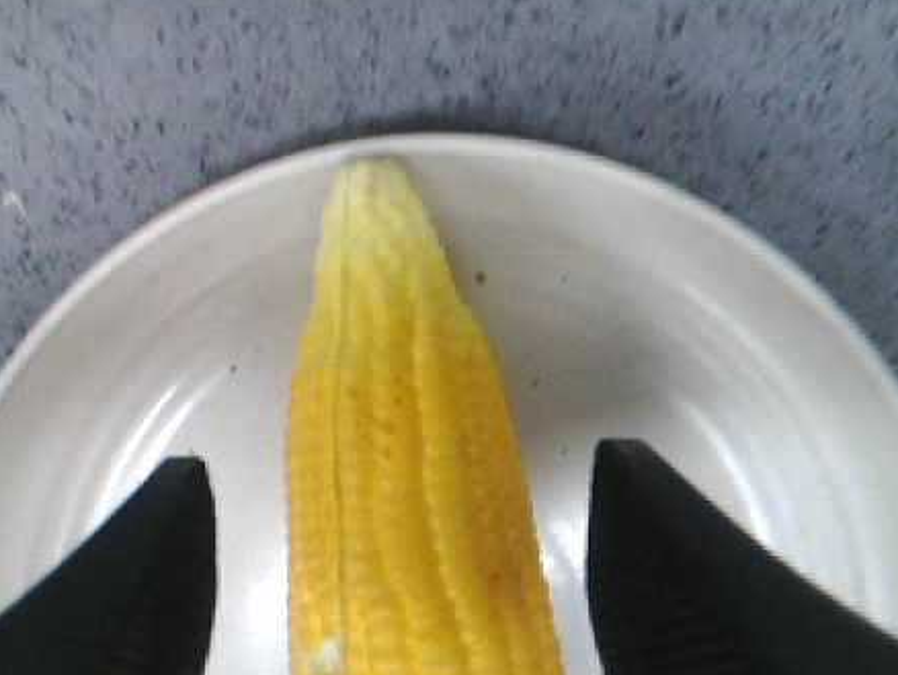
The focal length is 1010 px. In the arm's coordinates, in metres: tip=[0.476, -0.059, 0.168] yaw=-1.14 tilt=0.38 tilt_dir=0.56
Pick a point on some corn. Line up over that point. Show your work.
Corn: at (425, 647)
Going straight down, the gripper lands at: (408, 450)
Offset right in the image ≈ 0.004 m
Offset up in the image ≈ -0.028 m
Image right, in the arm's axes = (cos(yaw), sin(yaw)) = (cos(-1.14), sin(-1.14)) = (0.418, -0.909)
Image up, in the arm's axes = (-sin(yaw), cos(yaw)) = (0.909, 0.418)
Move = offset right × image right + offset up × image up = 0.004 × (0.418, -0.909) + (-0.028) × (0.909, 0.418) = (-0.024, -0.015) m
New position = tip + move = (0.476, -0.059) + (-0.024, -0.015) = (0.452, -0.074) m
Length of the move = √((-0.024)² + (-0.015)²) = 0.028 m
Lined up before moving (within 0.02 m)? 0.028 ≥ 0.02, so no
